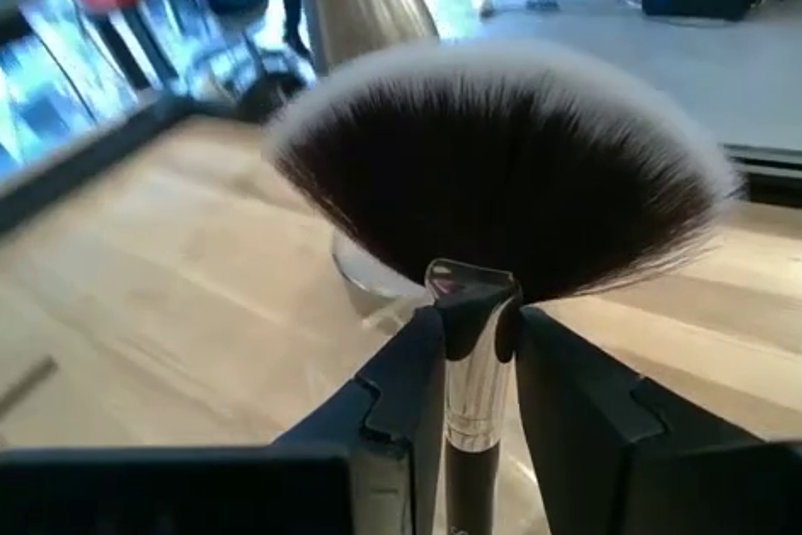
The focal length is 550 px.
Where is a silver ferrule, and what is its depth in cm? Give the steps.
Pixel: (475, 292)
Edges: (473, 266), (473, 450)
Size in the image = 450 - 266 = 184 px
Real size ≈ 3.8 cm
Depth = focal length * real size / size in the image = 550 * 3.8 / 184 = 11.4 cm
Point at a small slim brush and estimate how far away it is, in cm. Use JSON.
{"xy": [509, 171], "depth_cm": 9.7}
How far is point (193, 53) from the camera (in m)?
2.691
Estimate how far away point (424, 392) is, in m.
0.070
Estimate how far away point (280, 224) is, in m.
0.419
